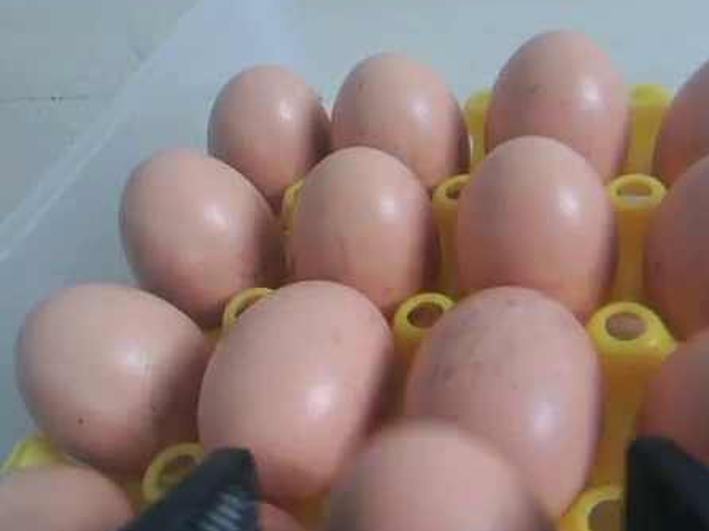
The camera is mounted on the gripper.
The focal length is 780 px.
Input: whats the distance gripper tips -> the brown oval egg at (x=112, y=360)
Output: roughly 9.6 centimetres
